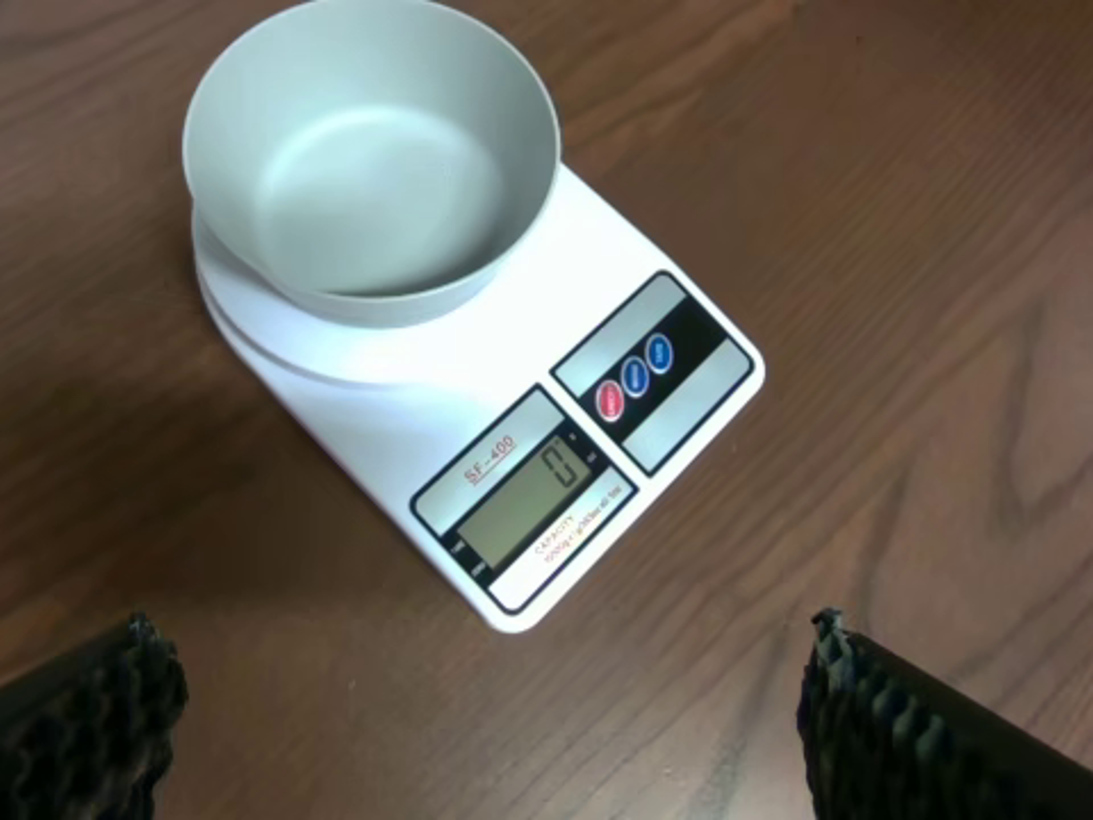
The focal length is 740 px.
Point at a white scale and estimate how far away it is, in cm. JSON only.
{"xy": [515, 417], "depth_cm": 27.5}
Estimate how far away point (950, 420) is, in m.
0.31
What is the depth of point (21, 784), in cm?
6.7
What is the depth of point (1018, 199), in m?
0.35
